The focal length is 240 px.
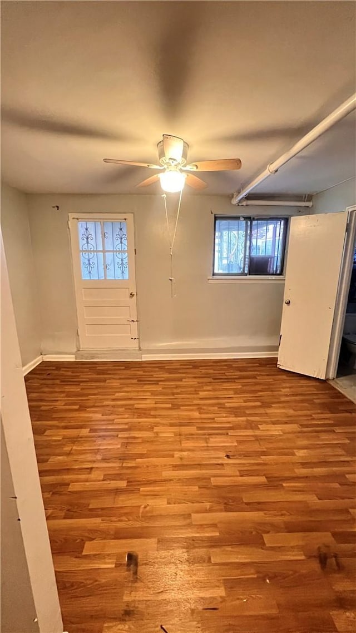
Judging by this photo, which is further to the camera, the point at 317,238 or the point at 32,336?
the point at 32,336

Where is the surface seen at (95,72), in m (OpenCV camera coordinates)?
(-0.39, -1.17, 1.16)

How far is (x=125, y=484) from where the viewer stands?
1.65 m

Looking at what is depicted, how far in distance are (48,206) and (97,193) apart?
718mm

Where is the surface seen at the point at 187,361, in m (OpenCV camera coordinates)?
(0.15, 0.69, 3.71)

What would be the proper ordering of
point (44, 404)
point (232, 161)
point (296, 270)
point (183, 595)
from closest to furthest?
point (183, 595) → point (232, 161) → point (44, 404) → point (296, 270)

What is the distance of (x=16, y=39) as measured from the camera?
0.98 m

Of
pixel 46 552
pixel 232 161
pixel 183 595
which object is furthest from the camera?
pixel 232 161

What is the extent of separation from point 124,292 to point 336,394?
3.02 m

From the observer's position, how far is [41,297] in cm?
364

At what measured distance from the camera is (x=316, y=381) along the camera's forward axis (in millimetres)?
3076

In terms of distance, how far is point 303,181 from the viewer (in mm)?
2834

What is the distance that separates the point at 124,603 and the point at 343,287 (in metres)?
3.25

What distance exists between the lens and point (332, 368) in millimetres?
3070

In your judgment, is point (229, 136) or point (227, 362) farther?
point (227, 362)

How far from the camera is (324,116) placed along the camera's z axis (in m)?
1.50

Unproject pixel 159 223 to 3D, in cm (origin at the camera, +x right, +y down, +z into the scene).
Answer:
(-27, -132, 346)

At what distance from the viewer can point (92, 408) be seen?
2535 mm

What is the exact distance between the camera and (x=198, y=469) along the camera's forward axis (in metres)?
1.78

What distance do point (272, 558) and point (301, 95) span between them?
2449 millimetres

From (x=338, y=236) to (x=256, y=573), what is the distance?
3009mm

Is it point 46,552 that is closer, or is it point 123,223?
point 46,552

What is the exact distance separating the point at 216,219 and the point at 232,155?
1492 millimetres
